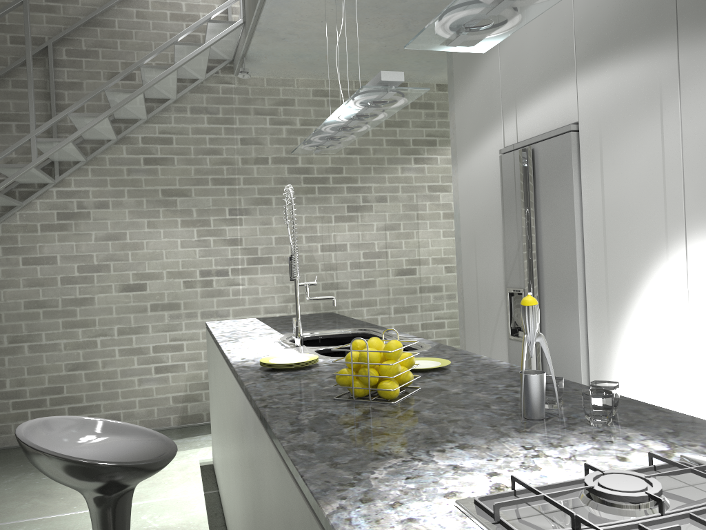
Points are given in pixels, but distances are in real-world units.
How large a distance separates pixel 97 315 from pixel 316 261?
1891 millimetres

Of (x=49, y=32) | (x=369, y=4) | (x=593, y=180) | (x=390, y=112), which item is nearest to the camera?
(x=390, y=112)

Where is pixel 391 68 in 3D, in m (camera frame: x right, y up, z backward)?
(0.33, 1.72, -5.35)

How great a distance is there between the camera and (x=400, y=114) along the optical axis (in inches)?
227

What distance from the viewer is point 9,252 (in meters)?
4.82

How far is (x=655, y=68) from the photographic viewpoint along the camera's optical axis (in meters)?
2.72

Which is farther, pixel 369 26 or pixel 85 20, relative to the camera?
pixel 85 20

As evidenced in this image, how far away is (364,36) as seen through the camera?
4542 millimetres

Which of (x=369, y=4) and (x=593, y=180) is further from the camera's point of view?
(x=369, y=4)

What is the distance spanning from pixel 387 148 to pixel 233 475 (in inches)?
150

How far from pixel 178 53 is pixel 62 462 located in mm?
3620

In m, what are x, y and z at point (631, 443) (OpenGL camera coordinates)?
(0.55, -0.35, -1.21)

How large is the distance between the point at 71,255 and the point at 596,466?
15.5 ft

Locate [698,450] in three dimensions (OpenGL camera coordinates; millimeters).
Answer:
(648, -348, -1148)

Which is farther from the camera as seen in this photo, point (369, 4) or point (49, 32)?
point (49, 32)

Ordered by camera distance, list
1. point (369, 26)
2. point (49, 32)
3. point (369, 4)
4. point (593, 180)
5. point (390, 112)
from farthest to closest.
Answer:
point (49, 32)
point (369, 26)
point (369, 4)
point (593, 180)
point (390, 112)

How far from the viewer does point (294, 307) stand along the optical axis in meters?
5.47

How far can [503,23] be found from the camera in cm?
180

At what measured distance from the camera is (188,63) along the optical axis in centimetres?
475

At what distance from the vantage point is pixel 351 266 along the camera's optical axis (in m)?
5.62

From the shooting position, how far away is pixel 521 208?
145 inches

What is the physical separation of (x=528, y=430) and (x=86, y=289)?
446 cm

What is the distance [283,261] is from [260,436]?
12.6 ft
